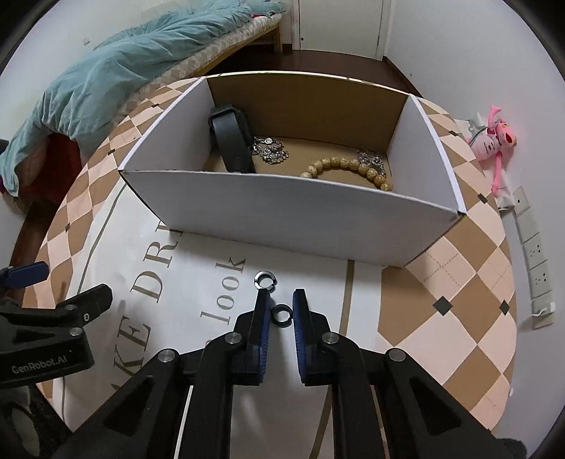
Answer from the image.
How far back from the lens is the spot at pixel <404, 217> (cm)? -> 9 centimeters
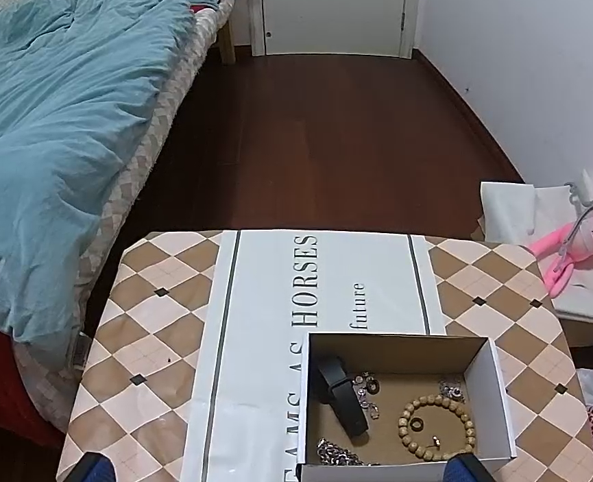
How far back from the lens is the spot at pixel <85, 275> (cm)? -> 55 centimeters
